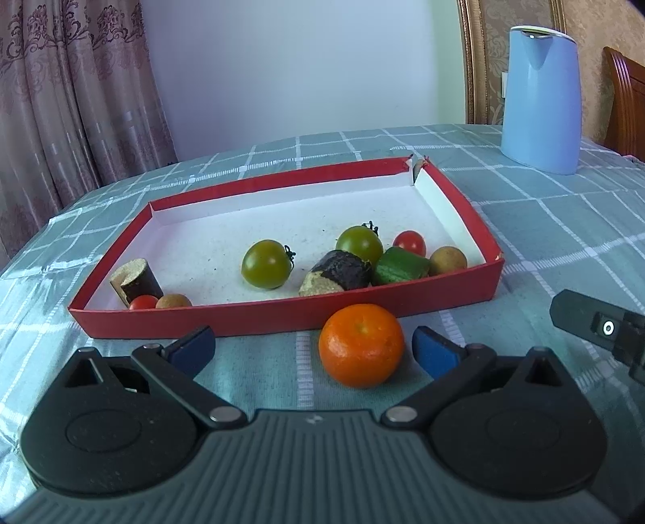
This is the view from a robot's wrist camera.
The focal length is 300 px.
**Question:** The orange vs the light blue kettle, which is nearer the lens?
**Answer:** It's the orange.

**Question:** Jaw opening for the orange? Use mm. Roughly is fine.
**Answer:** Somewhere near 43mm.

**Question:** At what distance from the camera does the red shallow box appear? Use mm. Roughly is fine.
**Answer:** Maybe 297mm.

